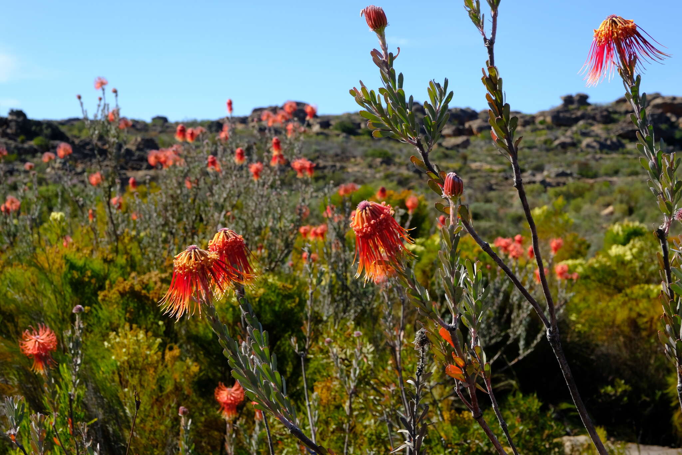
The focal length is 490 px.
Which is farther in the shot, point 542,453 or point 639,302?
point 639,302

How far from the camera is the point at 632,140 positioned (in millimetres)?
41875

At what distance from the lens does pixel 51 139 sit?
80.3 ft

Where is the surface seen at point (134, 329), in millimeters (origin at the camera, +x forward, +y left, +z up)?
(3041, 1271, -628)

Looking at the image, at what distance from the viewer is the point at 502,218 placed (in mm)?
16859

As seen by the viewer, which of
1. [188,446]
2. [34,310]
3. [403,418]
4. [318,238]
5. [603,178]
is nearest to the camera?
[403,418]

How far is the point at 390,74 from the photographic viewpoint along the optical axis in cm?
113

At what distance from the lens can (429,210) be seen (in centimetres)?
1061

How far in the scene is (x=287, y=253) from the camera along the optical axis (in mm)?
5652

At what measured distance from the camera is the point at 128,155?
2045cm

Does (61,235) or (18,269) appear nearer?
(18,269)

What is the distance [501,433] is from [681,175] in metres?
12.9

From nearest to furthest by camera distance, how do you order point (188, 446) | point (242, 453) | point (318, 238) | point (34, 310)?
point (188, 446) < point (242, 453) < point (34, 310) < point (318, 238)

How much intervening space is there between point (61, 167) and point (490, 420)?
8616mm

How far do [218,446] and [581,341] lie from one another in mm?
4105

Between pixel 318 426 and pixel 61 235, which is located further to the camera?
pixel 61 235

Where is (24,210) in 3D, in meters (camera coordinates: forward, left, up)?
(8.30, 5.33, 0.29)

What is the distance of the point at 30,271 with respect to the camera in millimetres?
4039

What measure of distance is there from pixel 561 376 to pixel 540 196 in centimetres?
1794

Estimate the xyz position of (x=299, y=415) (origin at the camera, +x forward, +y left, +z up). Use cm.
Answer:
(287, 24, -109)

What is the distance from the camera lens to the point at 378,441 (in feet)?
9.18

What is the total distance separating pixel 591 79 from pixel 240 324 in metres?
2.24

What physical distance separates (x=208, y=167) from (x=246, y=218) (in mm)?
708
